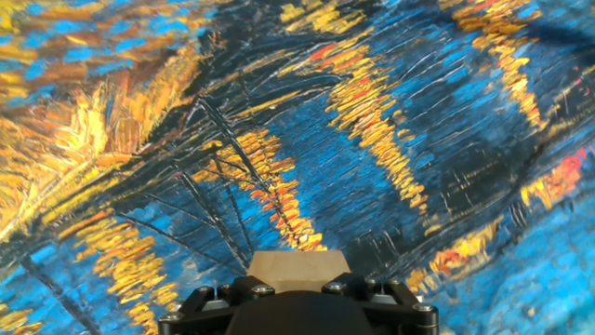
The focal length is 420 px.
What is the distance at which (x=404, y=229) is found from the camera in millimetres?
416

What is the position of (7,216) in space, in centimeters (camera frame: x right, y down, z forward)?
(-24.0, 3.5, 34.3)

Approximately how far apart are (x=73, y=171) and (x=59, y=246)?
6.6cm

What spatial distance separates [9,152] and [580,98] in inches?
20.58

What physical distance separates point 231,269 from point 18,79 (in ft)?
0.763

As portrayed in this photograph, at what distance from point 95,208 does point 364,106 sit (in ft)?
0.820

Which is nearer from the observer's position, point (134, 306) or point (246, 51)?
point (246, 51)

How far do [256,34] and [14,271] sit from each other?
283 mm

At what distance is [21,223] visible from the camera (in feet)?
1.136

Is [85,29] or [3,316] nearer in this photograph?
[85,29]

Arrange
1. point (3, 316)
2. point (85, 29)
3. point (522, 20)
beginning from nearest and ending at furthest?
point (85, 29), point (3, 316), point (522, 20)

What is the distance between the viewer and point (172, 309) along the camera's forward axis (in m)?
0.386

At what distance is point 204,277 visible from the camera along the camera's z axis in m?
0.386

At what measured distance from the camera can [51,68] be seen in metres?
0.327

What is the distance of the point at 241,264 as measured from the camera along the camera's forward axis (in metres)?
0.391

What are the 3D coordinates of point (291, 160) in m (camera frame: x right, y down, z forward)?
(-0.009, -0.011, 0.378)

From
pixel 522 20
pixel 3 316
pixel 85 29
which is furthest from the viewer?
pixel 522 20

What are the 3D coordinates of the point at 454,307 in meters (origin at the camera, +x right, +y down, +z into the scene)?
(0.162, 0.142, 0.446)

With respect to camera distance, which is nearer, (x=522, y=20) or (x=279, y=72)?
(x=279, y=72)

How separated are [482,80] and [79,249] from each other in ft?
1.291

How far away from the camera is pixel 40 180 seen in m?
0.342

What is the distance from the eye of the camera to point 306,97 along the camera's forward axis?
0.370 metres

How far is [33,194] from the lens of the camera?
34.3 cm
